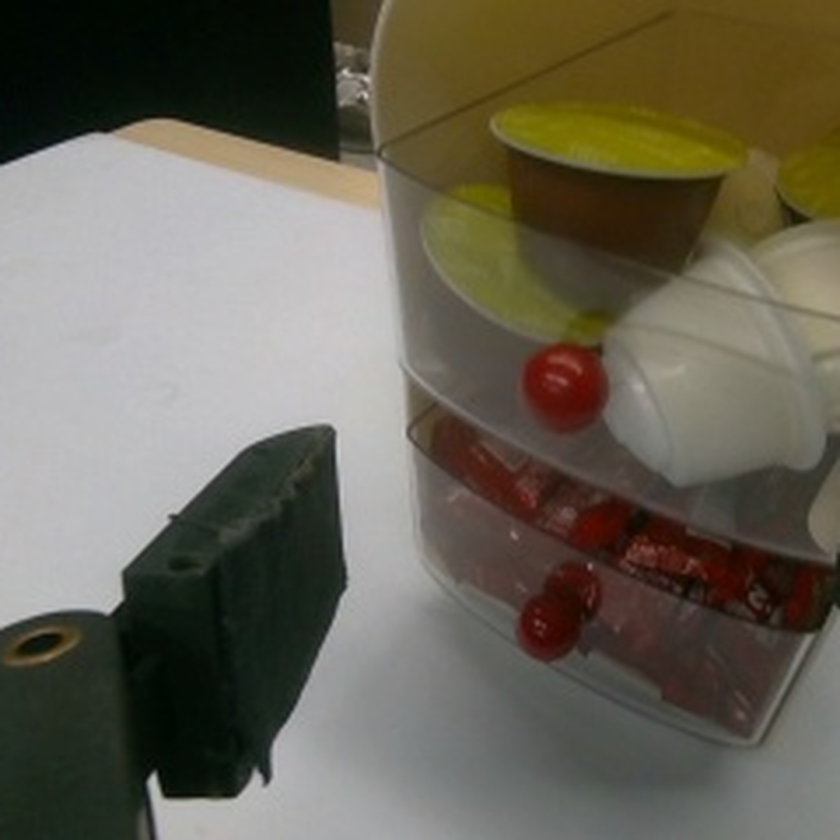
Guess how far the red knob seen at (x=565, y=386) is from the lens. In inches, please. 5.5 in
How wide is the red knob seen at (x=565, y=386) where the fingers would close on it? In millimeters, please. 16 mm
